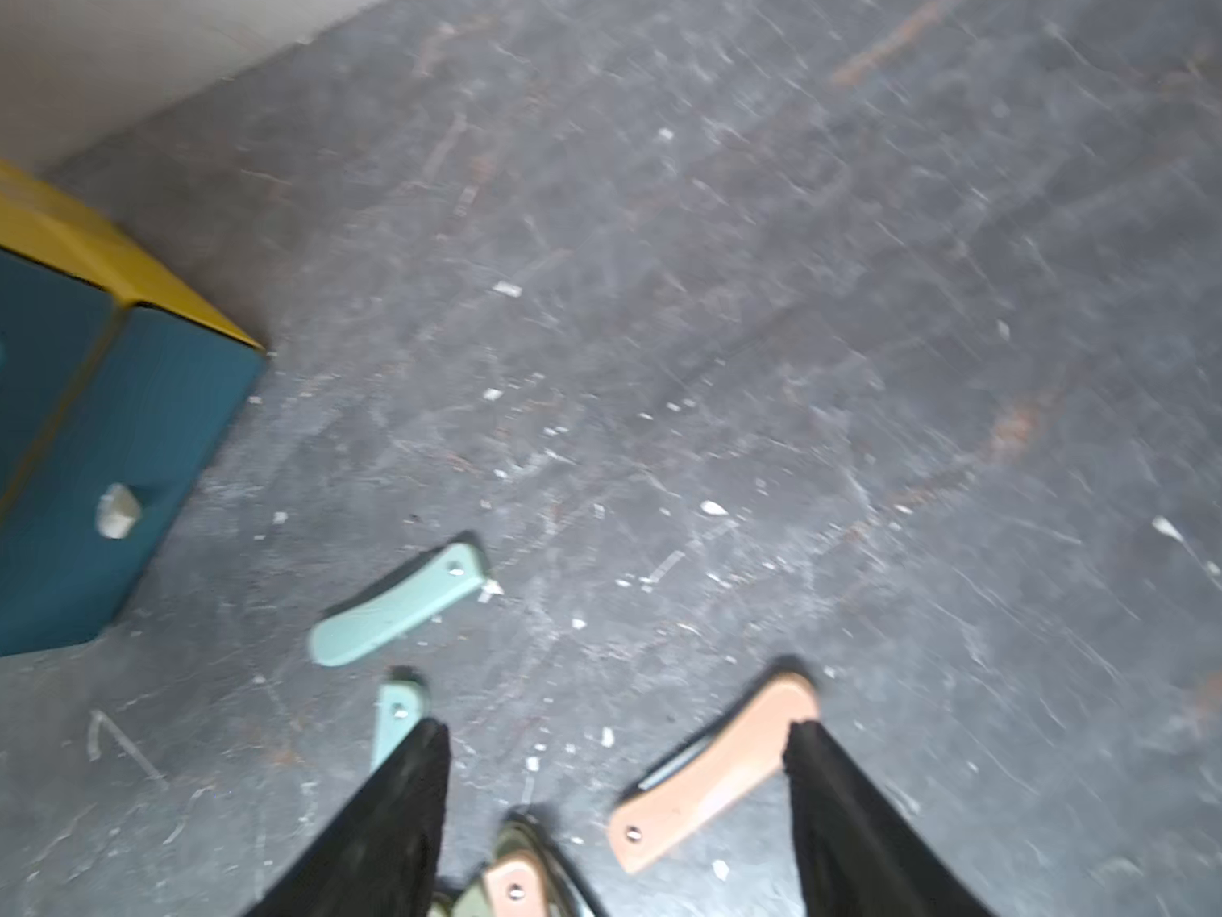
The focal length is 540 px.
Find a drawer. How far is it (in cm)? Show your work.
Location: (48, 585)
Edge pixels: (4, 654), (205, 328)
Span in the image = √((205 − 4)² + (654 − 328)²) = 383 px
True span ≈ 18.1 cm
Distance from the camera = focal length × true span ÷ span in the image = 540 × 18.1 ÷ 383 = 25.5 cm
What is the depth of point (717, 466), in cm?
23.7
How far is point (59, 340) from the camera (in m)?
0.226
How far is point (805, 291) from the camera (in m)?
0.241
